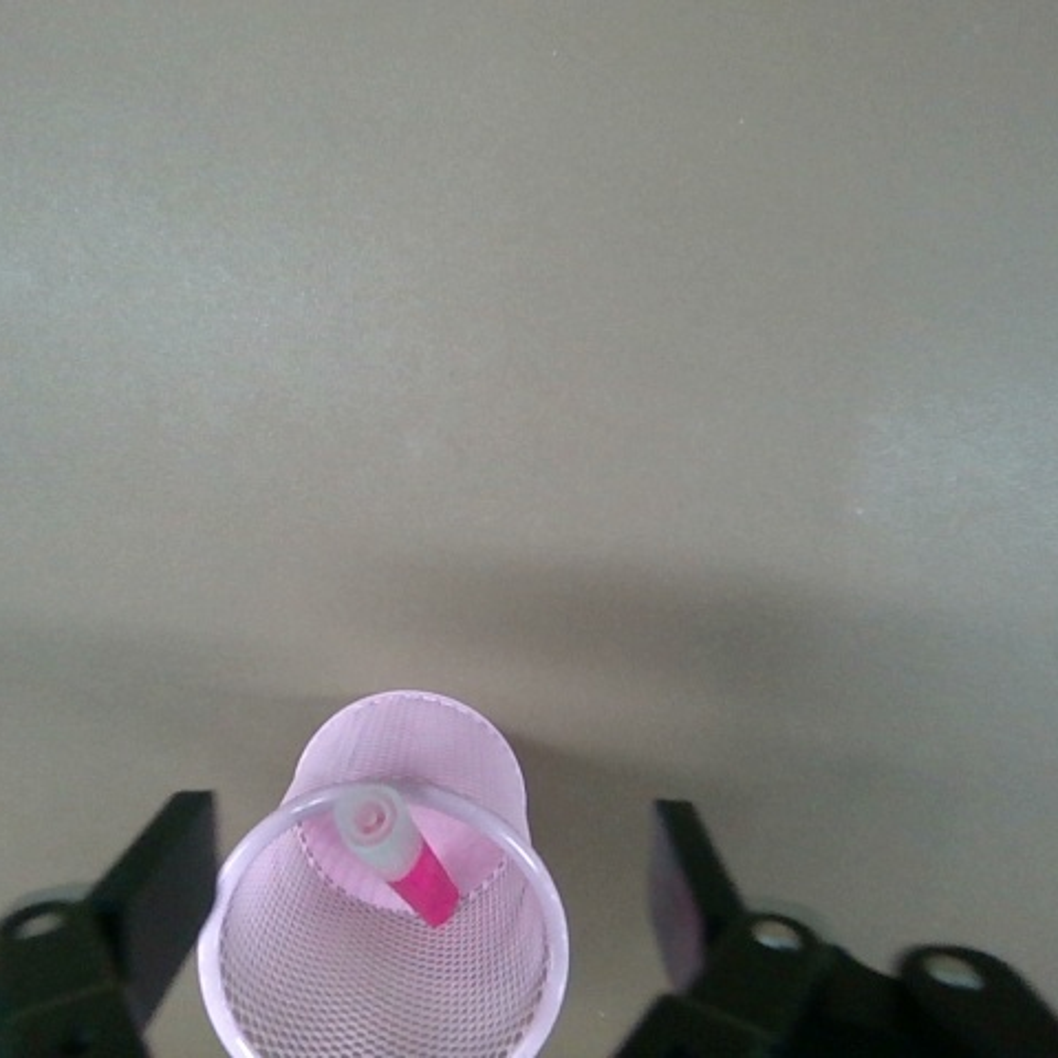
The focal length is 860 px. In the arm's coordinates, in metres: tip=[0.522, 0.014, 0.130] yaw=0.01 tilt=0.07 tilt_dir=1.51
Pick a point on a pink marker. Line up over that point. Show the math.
Pink marker: pixel (375, 825)
Where the gripper would land: (444, 786)
Gap right in the image ~ -0.016 m
Gap up in the image ~ -0.008 m
Image right, in the arm's axes = (cos(yaw), sin(yaw)) = (cos(0.01), sin(0.01)) = (1.000, 0.010)
Image up, in the arm's axes = (-sin(yaw), cos(yaw)) = (-0.010, 1.000)
Move = gap right * image right + gap up * image up = -0.016 * (1.000, 0.010) + (-0.008) * (-0.010, 1.000) = (-0.016, -0.008) m
Goal = tip + move = (0.522, 0.014) + (-0.016, -0.008) = (0.506, 0.006) m
Length of the move = sqrt((-0.016)**2 + (-0.008)**2) = 0.018 m
Already lined up (within 0.02 m)? 0.018 < 0.02, so yes
